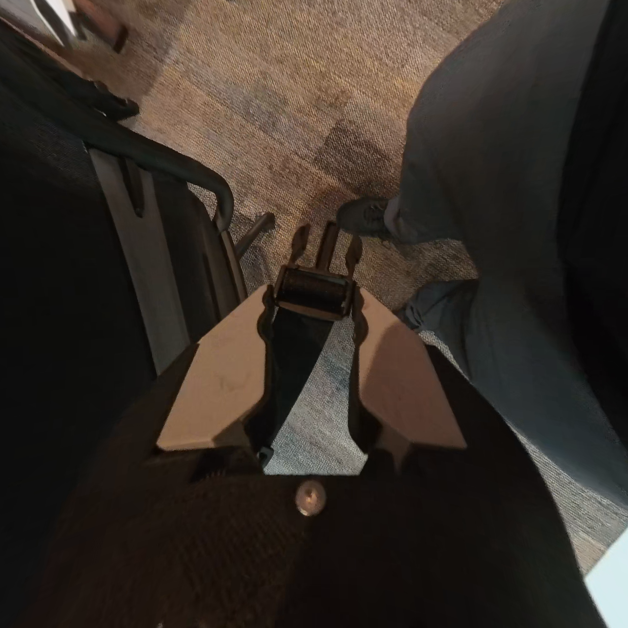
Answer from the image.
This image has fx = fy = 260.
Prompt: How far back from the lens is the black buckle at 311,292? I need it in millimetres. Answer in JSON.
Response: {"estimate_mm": 128}

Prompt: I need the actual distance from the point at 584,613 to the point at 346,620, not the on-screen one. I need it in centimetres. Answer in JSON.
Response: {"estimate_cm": 3.7}

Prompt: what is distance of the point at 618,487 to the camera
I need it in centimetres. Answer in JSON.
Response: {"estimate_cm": 16.9}

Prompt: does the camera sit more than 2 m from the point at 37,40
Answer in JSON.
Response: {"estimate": false}

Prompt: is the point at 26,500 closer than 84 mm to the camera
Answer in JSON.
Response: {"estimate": false}

